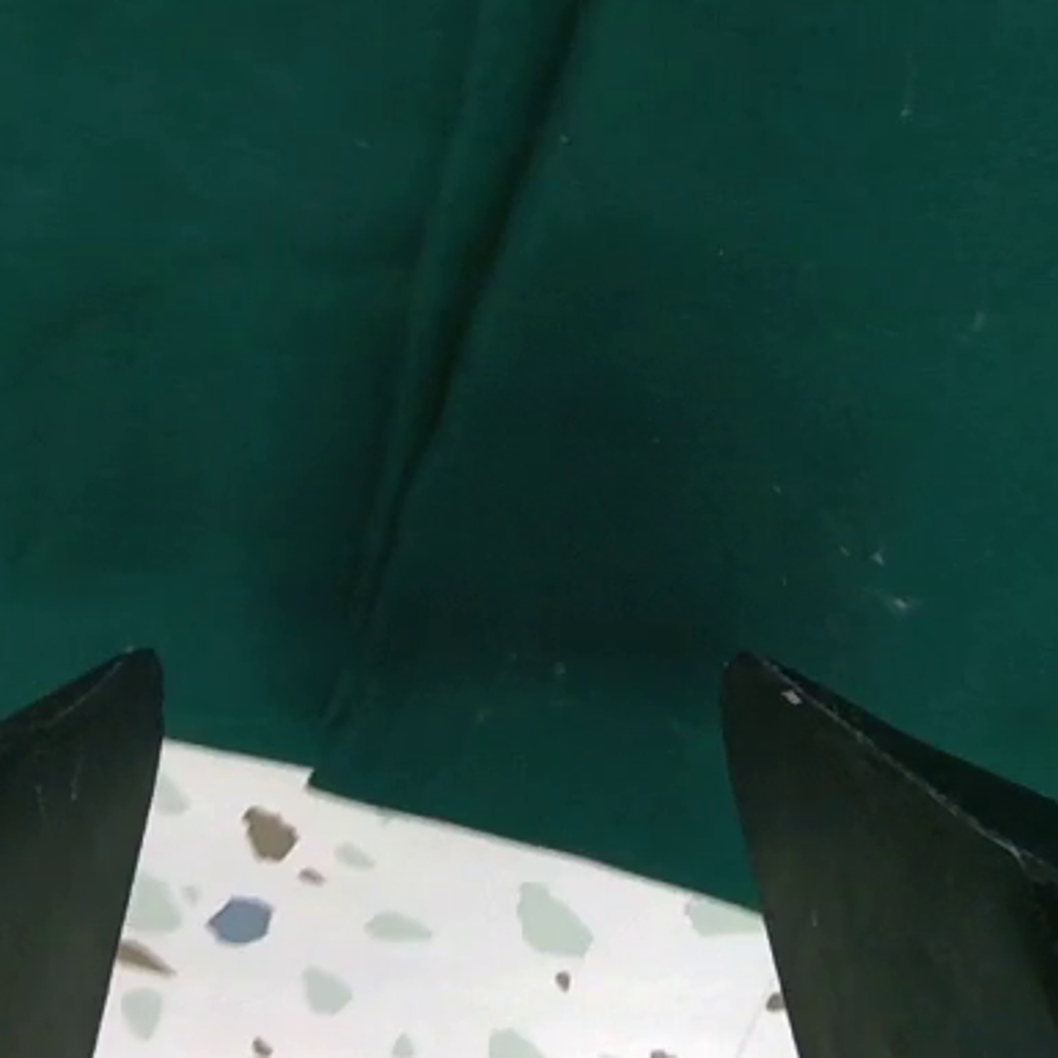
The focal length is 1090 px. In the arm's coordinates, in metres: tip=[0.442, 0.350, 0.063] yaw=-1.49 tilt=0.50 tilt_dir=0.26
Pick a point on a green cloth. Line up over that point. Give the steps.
Green cloth: at (449, 309)
Going straight down, the gripper lands at: (462, 578)
Offset right in the picture ≈ -0.001 m
Offset up in the picture ≈ 0.045 m
Picture right, in the arm's axes = (cos(yaw), sin(yaw)) = (cos(-1.49), sin(-1.49)) = (0.081, -0.997)
Picture up, in the arm's axes = (-sin(yaw), cos(yaw)) = (0.997, 0.081)
Move = offset right * picture right + offset up * picture up = -0.001 * (0.081, -0.997) + 0.045 * (0.997, 0.081) = (0.045, 0.005) m
Goal = tip + move = (0.442, 0.350) + (0.045, 0.005) = (0.487, 0.355) m
Distance to move = sqrt(0.045^2 + 0.005^2) = 0.045 m
Lined up to begin with (within 0.02 m)? 0.045 >= 0.02, so no
